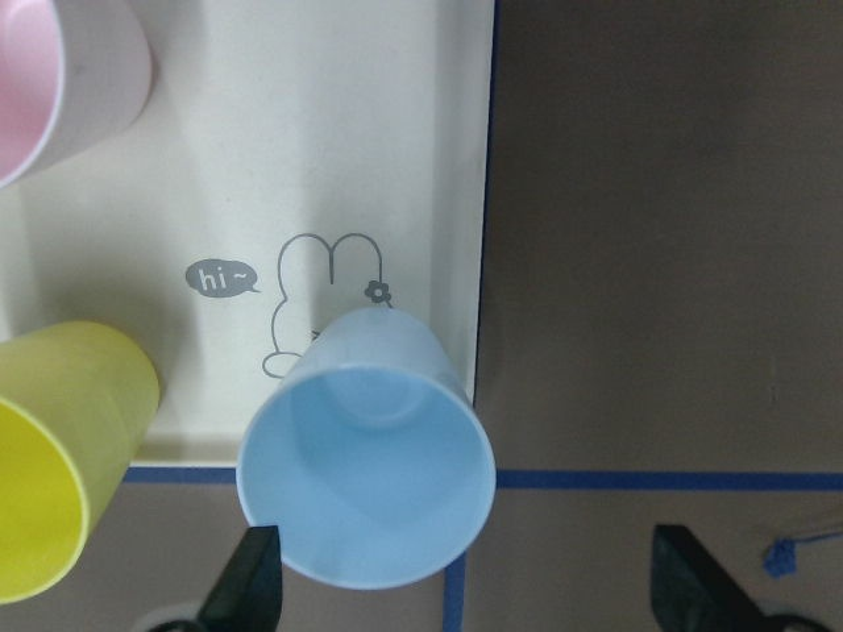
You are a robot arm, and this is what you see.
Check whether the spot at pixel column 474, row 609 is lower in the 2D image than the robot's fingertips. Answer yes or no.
yes
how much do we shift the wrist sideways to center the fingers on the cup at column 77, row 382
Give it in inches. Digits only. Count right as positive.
-5.0
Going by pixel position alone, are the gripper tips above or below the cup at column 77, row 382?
below
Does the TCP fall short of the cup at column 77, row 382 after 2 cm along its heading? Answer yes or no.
yes
